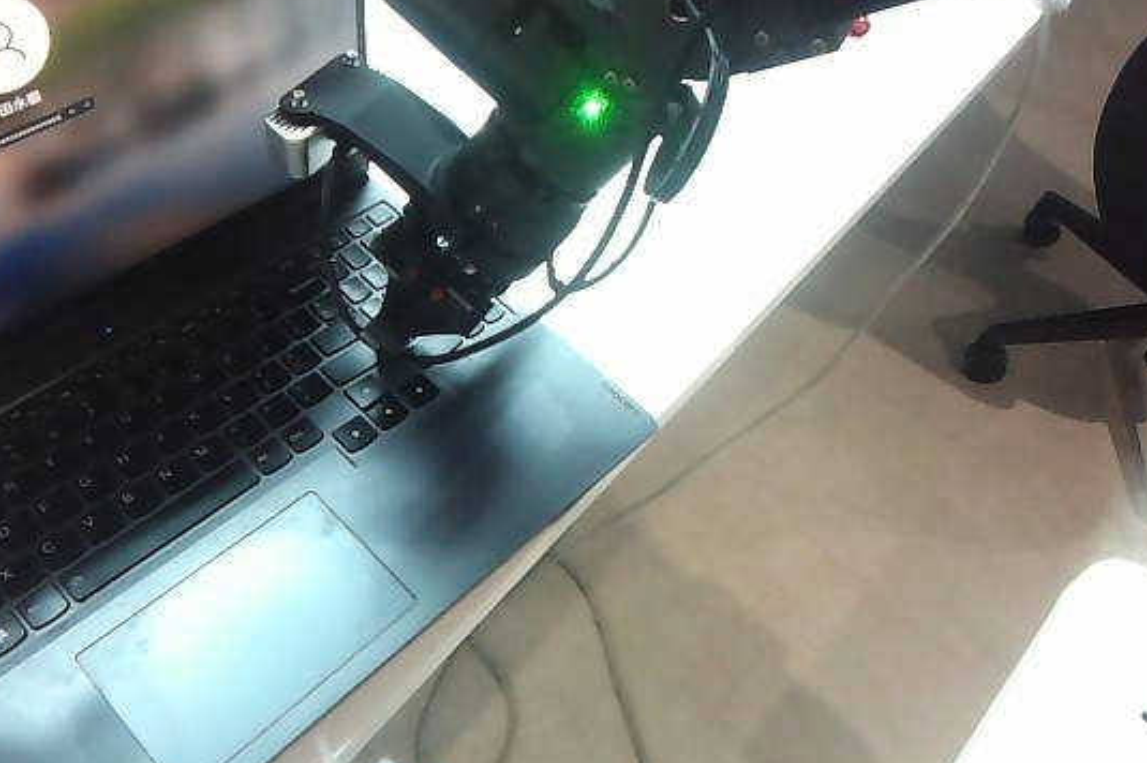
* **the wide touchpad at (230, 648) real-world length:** 11.9 centimetres.
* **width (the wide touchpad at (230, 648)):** 7.4 centimetres.
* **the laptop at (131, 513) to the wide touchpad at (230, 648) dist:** 8.1 centimetres.
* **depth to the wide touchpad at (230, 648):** 41.1 centimetres.
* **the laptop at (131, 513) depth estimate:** 44.0 centimetres.
